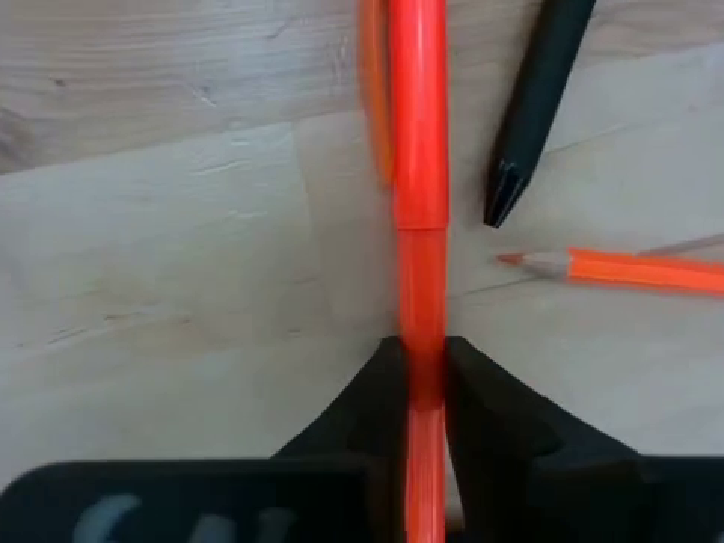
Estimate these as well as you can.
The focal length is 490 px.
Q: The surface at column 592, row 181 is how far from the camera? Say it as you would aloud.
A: Ten centimetres.
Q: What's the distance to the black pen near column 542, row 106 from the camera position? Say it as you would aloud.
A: Ten centimetres.
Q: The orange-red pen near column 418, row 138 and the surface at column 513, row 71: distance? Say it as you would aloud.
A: Three centimetres.
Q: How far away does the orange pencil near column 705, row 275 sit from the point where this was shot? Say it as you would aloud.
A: Eleven centimetres.
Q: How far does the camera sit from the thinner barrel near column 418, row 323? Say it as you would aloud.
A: Ten centimetres.
